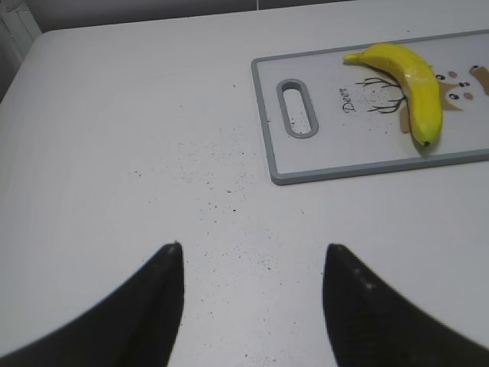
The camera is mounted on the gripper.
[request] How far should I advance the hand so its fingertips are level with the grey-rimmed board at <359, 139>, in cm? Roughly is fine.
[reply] 32
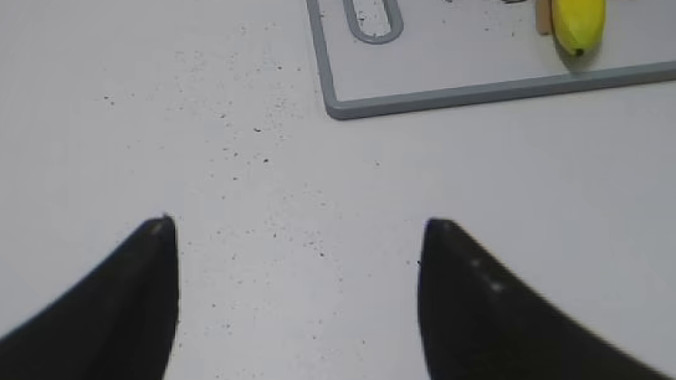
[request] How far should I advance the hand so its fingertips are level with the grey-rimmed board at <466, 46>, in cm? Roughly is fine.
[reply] 32
